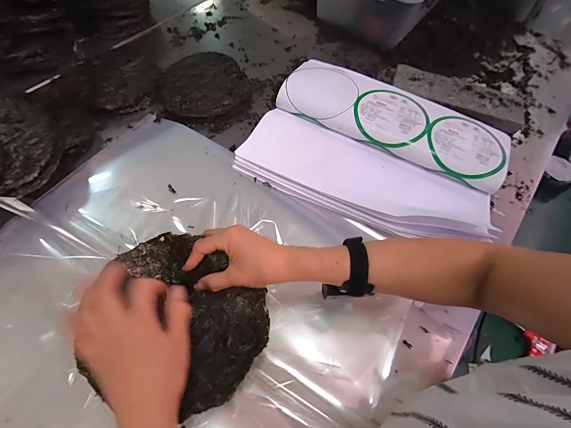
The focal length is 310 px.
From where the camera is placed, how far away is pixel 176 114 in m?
0.67

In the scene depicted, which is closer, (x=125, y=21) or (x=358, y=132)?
(x=358, y=132)

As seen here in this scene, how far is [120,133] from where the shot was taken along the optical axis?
65.6 centimetres

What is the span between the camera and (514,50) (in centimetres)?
93.5

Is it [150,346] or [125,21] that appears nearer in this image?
[150,346]

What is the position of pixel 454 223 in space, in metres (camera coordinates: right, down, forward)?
(0.280, 0.017, 0.524)

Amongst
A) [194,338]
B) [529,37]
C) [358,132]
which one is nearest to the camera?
[194,338]

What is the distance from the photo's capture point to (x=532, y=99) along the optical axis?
0.84m

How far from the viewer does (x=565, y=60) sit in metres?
1.02

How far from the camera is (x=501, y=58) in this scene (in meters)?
0.90

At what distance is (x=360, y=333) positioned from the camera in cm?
48.0

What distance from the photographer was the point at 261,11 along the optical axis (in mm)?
919

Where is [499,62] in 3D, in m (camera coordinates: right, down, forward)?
(0.604, -0.427, 0.889)

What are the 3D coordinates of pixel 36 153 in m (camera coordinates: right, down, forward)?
(-0.402, -0.097, 0.501)

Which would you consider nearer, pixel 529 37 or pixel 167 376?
pixel 167 376

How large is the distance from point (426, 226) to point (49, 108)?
75.7 centimetres

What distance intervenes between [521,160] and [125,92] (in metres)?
0.90

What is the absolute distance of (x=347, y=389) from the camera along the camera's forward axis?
1.489ft

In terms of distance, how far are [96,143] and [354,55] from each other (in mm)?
664

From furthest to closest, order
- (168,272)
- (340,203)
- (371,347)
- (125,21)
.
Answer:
(125,21)
(340,203)
(371,347)
(168,272)

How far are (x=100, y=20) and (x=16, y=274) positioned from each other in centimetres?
66.9

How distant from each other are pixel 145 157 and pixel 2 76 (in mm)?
386

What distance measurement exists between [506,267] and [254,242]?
270mm
